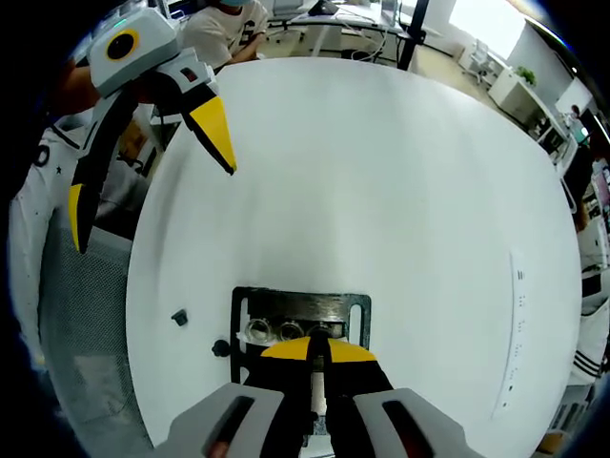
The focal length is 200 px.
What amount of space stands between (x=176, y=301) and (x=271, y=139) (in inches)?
9.27

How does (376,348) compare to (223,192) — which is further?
(223,192)

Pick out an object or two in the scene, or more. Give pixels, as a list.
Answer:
- glass vials (257, 331)

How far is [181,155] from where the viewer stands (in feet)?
0.779

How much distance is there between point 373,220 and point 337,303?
0.347ft

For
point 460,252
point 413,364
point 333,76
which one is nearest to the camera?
point 413,364

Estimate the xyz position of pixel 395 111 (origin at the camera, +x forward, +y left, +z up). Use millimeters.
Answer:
(267, -132, 219)

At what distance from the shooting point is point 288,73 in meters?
0.294

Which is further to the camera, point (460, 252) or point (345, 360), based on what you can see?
point (460, 252)

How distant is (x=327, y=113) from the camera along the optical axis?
0.258 metres

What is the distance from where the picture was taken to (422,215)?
0.217 metres

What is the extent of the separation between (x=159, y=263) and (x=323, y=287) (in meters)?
0.202

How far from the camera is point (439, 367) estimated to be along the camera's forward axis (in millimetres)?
170

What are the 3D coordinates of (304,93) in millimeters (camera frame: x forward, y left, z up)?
(272, 19, 248)

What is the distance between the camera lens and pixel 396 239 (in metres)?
0.209

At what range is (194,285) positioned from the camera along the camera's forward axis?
190 millimetres

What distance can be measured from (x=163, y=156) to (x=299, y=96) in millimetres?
246

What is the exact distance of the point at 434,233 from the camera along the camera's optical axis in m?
0.212
